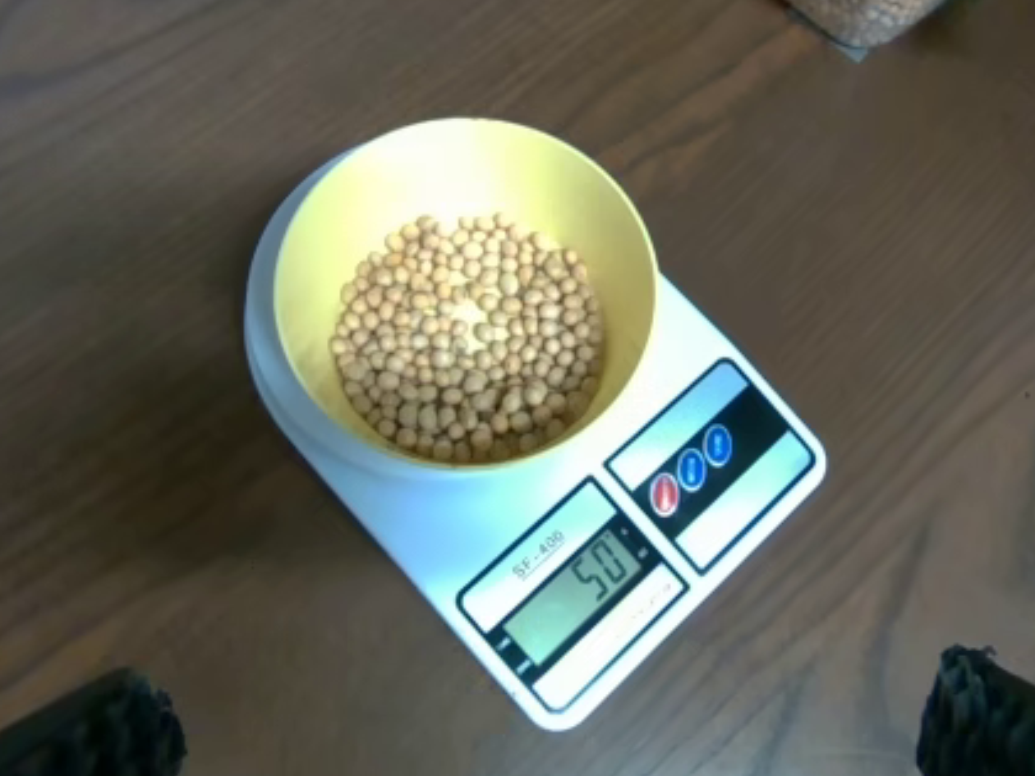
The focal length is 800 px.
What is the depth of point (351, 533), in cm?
30.6
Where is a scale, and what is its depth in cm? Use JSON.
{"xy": [563, 555], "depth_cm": 29.0}
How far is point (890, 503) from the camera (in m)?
0.327
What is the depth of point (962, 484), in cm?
33.3
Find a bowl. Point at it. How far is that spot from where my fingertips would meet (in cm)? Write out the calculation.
Where the fingertips would meet: at (543, 713), depth ~ 9.5 cm
Bowl: at (449, 168), depth ~ 28.2 cm
Forward = object depth - fingertip depth = 28.2 - 9.5 = 18.7 cm
Right of the fingertips ~ -3.5 cm
Down from the fingertips ~ -12.6 cm
Distance = sqrt(forward**2 + right**2 + down**2) = sqrt(18.7**2 + (-3.5)**2 + (-12.6)**2) = 22.8 cm
